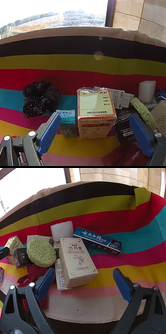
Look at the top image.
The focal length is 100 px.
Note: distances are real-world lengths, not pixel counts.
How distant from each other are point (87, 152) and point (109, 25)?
1.918 feet

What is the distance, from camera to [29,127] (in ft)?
0.616

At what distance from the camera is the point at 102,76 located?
22.9 cm

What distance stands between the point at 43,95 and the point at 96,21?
49.9 cm

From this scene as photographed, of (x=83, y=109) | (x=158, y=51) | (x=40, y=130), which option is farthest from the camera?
(x=158, y=51)

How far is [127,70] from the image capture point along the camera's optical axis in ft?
0.703

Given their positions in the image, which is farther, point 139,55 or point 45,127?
point 139,55

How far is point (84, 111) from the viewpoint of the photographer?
0.119 meters

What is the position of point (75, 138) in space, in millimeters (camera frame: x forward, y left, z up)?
(174, 17, -109)

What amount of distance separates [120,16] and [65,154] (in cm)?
58.0

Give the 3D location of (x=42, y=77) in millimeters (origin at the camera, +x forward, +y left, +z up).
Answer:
(250, 108, 14)

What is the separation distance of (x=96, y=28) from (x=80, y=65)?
0.294 feet

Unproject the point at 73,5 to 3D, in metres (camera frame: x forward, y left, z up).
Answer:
(0.403, 0.065, 0.399)

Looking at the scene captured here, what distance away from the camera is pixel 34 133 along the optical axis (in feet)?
0.240

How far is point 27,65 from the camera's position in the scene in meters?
0.239

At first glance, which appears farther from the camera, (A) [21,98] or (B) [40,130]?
(A) [21,98]

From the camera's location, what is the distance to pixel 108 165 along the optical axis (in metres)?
0.119

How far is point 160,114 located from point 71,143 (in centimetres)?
19.2

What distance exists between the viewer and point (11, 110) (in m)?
0.215

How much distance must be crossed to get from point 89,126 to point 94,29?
176 mm

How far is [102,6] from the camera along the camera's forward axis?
1.430 feet

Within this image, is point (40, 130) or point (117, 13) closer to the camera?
point (40, 130)

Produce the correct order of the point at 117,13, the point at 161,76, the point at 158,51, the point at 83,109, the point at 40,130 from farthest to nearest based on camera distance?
the point at 117,13 → the point at 161,76 → the point at 158,51 → the point at 83,109 → the point at 40,130
